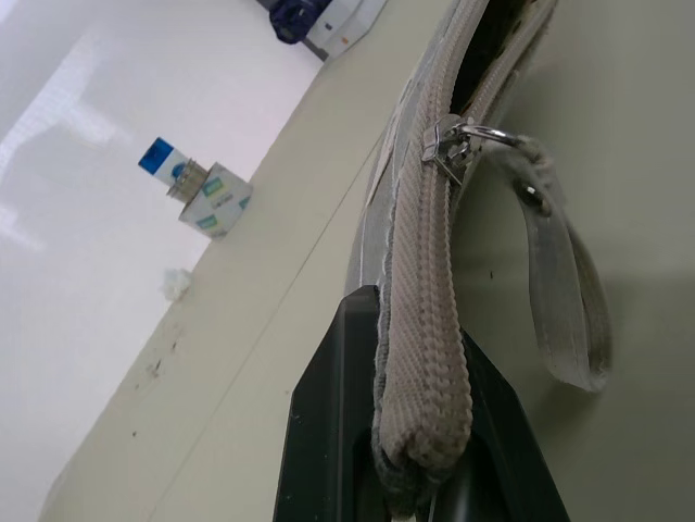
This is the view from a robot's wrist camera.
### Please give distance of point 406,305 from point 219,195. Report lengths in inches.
21 inches

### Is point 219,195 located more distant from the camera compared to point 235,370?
Yes

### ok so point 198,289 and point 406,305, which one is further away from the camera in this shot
Point 198,289

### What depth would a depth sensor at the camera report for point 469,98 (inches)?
4 inches

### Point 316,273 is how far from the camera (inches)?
11 inches

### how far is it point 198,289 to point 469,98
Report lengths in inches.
19 inches

